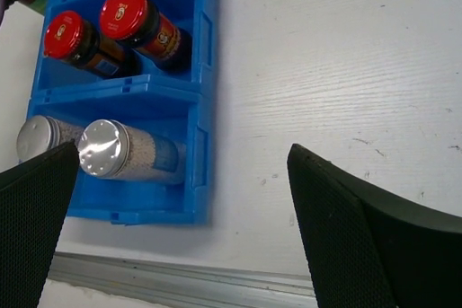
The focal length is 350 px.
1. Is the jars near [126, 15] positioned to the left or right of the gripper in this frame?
left
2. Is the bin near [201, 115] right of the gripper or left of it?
right
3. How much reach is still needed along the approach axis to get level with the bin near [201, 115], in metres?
around 0.184 metres
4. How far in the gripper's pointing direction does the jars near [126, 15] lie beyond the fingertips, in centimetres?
around 25.6 centimetres
